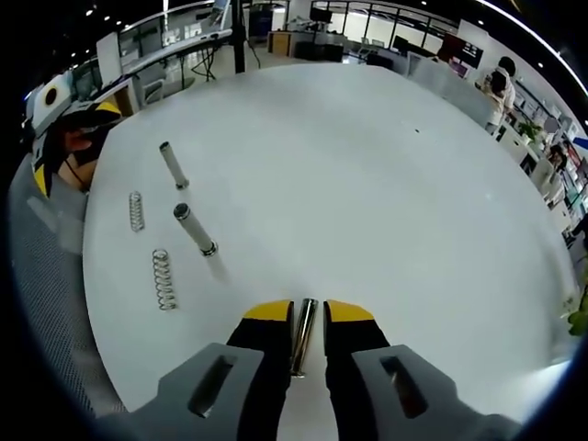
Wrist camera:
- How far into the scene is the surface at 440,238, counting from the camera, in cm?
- Close to 17.9 cm.
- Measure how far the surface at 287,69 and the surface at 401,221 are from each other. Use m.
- About 0.581 m, straight-line.
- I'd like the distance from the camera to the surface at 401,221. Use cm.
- Approximately 18.6 cm.
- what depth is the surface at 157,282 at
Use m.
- 0.131 m or so.
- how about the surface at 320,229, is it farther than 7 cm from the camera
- Yes.
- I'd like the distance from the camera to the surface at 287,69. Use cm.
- The depth is 48.7 cm.
